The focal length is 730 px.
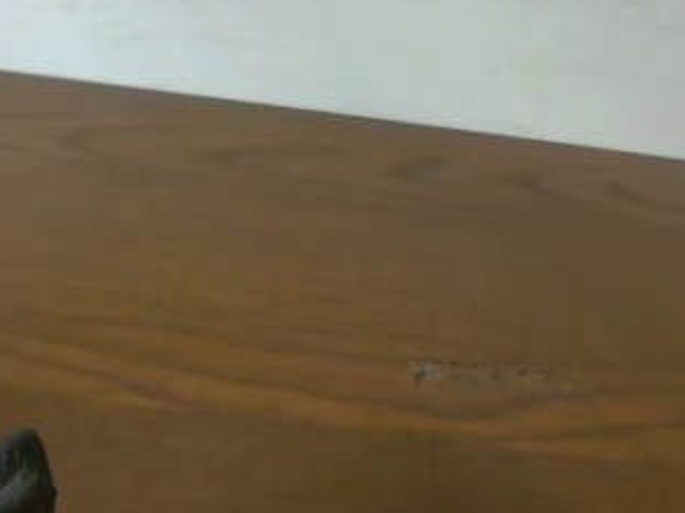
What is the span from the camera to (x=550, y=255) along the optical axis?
17.33 inches

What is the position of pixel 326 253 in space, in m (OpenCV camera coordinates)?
(-0.008, -0.002, 0.424)

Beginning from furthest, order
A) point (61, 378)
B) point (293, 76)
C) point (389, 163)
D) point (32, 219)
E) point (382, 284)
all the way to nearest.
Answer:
point (293, 76) > point (389, 163) > point (32, 219) > point (382, 284) > point (61, 378)

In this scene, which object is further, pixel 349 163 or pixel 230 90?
pixel 230 90

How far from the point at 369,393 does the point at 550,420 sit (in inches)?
3.29

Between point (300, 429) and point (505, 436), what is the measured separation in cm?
9.0

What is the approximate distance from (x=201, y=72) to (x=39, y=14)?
13.0 cm

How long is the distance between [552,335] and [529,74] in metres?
0.253

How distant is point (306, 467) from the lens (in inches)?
11.72

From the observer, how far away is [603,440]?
317mm

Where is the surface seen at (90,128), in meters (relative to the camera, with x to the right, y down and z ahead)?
(-0.179, -0.092, 0.533)

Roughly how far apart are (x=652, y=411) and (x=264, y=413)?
0.181 meters

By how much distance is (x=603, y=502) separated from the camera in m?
0.290

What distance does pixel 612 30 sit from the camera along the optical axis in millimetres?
521

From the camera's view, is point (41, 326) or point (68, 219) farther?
point (68, 219)

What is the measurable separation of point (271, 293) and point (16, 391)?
0.128 metres

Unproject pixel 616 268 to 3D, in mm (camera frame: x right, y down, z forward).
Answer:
(168, 7, 431)

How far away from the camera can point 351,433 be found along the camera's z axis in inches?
12.34

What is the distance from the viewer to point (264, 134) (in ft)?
1.787

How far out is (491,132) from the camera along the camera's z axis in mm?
576

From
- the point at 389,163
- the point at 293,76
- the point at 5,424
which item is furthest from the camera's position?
the point at 293,76

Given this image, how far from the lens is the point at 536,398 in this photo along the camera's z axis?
1.102 feet

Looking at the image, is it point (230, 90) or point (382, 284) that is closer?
point (382, 284)
